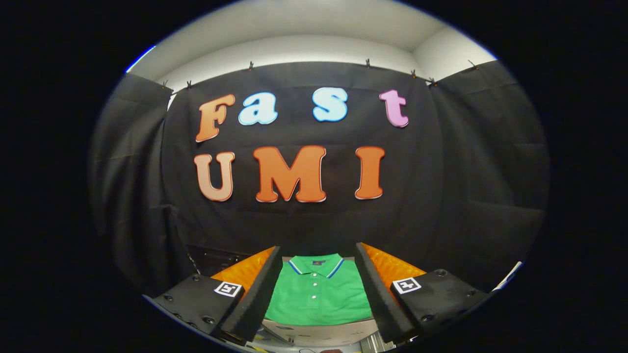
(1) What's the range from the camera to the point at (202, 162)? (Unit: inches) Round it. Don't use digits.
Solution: thirty-one inches
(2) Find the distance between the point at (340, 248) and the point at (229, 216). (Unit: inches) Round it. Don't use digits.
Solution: twenty-nine inches
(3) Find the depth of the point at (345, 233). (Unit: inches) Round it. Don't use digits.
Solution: thirty-five inches
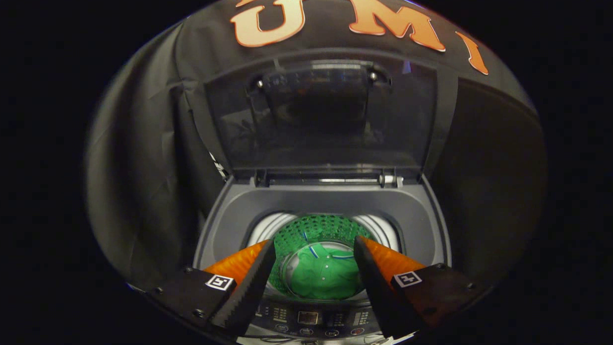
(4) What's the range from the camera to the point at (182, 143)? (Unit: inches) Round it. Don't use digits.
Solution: twenty inches
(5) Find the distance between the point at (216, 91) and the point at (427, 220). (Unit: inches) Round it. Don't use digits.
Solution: seventeen inches
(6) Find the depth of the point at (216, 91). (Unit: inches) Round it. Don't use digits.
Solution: eight inches
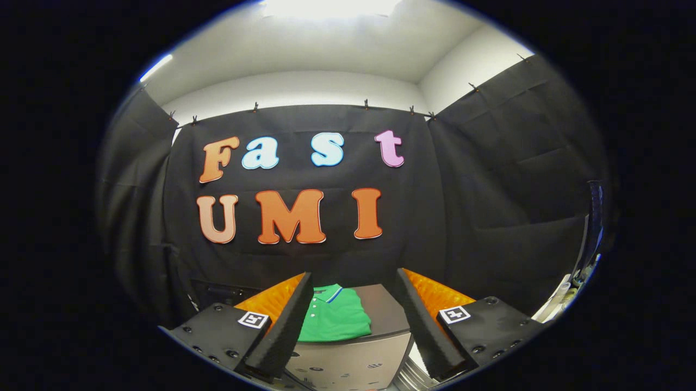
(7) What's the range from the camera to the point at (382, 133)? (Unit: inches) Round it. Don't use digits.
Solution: forty-six inches
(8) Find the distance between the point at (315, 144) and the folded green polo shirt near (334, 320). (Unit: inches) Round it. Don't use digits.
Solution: forty-one inches
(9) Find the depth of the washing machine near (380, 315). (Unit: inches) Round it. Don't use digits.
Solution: sixteen inches
